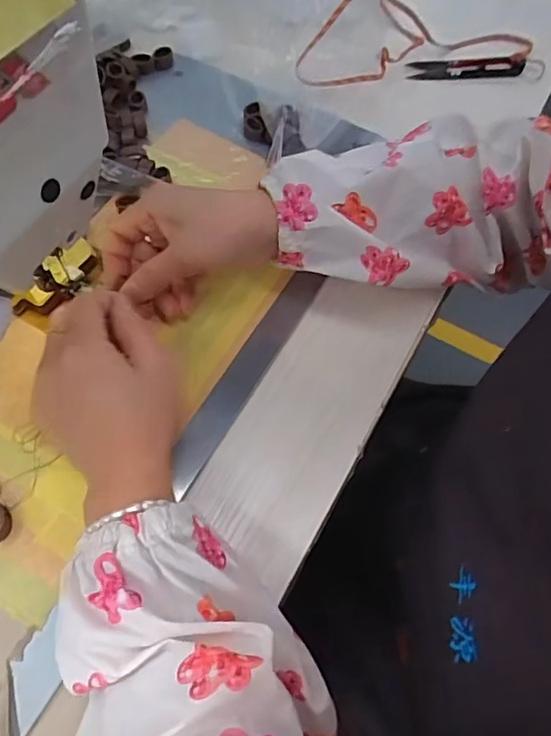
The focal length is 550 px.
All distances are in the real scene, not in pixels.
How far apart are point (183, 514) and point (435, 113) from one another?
43.3cm

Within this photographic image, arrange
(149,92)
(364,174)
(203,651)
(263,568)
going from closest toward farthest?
(203,651), (263,568), (364,174), (149,92)

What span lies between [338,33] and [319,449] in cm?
38.4

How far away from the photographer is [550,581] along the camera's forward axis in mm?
204

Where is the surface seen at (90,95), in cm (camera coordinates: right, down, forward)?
(-7.9, -11.5, 23.2)

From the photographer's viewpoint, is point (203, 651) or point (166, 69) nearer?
point (203, 651)

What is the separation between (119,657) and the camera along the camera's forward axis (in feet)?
0.730

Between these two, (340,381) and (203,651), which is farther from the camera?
(340,381)

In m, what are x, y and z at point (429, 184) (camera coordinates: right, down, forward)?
(0.096, -0.114, 0.339)

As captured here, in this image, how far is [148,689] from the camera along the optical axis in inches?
8.64

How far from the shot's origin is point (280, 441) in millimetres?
338

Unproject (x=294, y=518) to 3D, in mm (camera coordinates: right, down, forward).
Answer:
(11, 88, 318)

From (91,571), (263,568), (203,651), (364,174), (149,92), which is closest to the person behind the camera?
(203,651)

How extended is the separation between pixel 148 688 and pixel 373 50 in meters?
0.541

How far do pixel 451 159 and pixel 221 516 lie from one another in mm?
263

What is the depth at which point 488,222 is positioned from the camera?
1.124 feet

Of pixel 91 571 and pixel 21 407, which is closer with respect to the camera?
pixel 91 571

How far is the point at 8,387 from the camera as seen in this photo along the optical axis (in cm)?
34.4

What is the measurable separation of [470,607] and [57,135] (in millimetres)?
263

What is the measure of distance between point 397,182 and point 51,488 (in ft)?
0.901

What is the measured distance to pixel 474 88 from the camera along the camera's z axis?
50.5 cm

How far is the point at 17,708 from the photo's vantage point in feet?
0.883

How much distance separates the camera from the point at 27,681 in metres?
0.274
